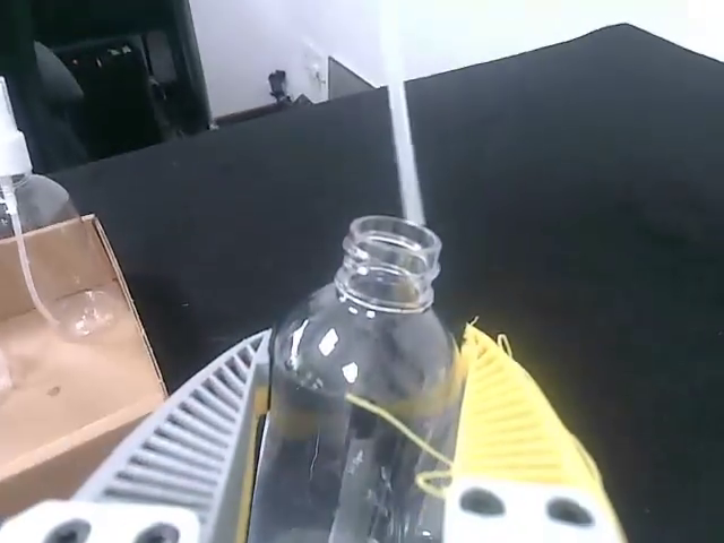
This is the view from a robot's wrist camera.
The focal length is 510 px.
farther one between point column 717, row 174 and point column 537, row 406	Point column 717, row 174.
point column 637, row 200 z-depth	18.7 inches.
point column 364, row 196 camera depth	20.0 inches.
Distance (point column 364, row 196, point column 291, row 378)	16.0 inches.
point column 291, row 378 z-depth	4.5 inches.
